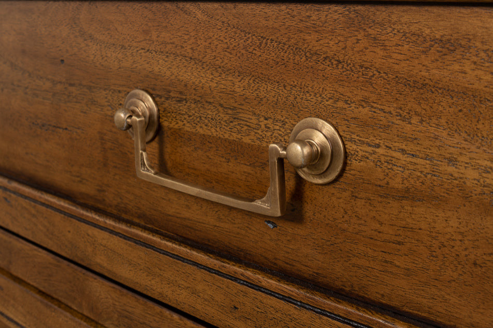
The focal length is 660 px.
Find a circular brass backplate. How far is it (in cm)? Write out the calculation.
Location: (325, 148)
Edges: (312, 117), (329, 181)
Size in pixels = √((329 - 312)² + (181 - 117)²) = 66 px
Real size ≈ 3.0 cm
Depth = focal length × real size / size in pixels = 660 × 3.0 / 66 = 30.0 cm
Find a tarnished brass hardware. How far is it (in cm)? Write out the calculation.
Location: (273, 203)
Edges: (116, 125), (340, 171)
Size in pixels = √((340 - 116)² + (171 - 125)²) = 229 px
Real size ≈ 10.5 cm
Depth = focal length × real size / size in pixels = 660 × 10.5 / 229 = 30.3 cm
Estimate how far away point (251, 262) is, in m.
0.337
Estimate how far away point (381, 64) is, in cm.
27.6
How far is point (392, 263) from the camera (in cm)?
29.0
